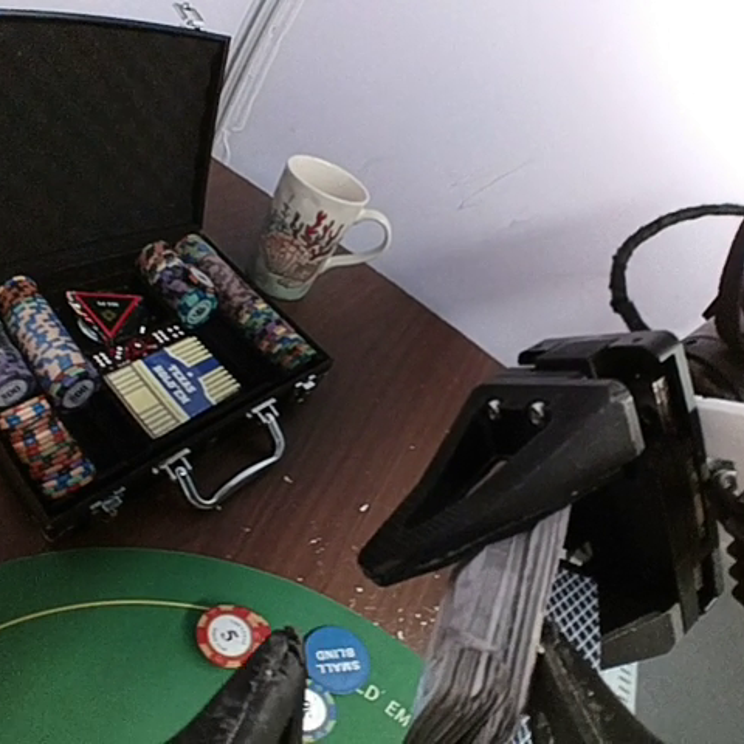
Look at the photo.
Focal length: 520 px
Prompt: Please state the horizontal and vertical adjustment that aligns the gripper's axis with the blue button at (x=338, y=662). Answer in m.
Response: 0.051 m left, then 0.209 m down.

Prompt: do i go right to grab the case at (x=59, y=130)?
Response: No.

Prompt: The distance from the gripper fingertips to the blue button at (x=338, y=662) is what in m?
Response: 0.258 m.

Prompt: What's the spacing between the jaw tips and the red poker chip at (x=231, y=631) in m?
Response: 0.232 m.

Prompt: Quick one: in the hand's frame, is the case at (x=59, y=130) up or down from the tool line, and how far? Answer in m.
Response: 0.139 m up.

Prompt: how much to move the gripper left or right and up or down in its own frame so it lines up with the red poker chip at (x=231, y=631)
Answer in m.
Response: 0.110 m left, then 0.162 m down.

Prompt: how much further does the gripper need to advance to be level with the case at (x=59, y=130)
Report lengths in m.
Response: 0.301 m.

